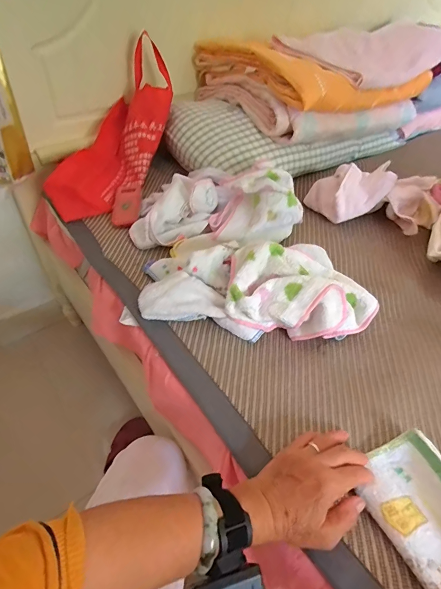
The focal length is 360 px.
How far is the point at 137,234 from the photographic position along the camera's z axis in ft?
2.29

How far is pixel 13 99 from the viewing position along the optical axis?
0.72m

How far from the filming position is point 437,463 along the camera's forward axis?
1.322ft

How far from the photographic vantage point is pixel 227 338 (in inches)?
21.86

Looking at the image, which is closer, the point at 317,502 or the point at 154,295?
the point at 317,502

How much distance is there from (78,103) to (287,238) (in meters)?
0.57

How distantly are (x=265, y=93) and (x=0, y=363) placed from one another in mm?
1052

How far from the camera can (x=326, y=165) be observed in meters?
0.93

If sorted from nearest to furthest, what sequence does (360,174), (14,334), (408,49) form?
(360,174) → (408,49) → (14,334)

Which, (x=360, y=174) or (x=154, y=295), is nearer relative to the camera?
(x=154, y=295)

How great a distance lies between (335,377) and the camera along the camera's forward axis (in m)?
0.52

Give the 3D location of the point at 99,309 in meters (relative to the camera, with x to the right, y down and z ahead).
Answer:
(-0.219, 0.027, 0.643)

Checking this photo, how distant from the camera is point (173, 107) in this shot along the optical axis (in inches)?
33.81

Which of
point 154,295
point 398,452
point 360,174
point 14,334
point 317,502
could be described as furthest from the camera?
point 14,334

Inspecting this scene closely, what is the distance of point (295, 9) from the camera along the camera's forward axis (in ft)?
3.43

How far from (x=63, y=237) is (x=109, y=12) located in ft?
1.67

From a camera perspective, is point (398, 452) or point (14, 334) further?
point (14, 334)

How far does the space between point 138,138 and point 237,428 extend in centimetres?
66.8

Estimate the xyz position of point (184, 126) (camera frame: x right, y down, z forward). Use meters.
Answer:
(-0.085, -0.393, 0.831)

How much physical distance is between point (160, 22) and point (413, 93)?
2.218 ft

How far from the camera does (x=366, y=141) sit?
0.96 meters

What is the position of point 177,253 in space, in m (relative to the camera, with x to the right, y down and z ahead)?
(-0.083, -0.079, 0.687)

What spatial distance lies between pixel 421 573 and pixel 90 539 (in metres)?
0.31
